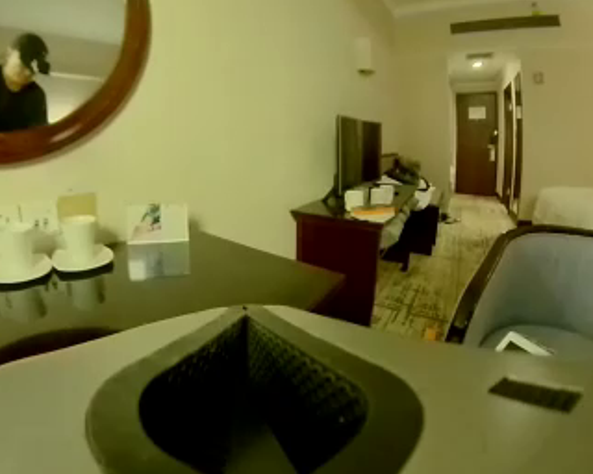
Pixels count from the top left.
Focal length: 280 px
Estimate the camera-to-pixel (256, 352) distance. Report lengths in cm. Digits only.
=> 10.9
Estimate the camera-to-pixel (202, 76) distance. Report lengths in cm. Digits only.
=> 81.2
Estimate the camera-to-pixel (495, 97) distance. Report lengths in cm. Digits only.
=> 406.1
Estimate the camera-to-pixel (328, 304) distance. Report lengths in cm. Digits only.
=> 57.2
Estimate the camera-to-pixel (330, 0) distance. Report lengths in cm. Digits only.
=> 148.9
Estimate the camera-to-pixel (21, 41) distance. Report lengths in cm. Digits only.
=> 33.8
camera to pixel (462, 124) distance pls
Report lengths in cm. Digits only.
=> 448.4
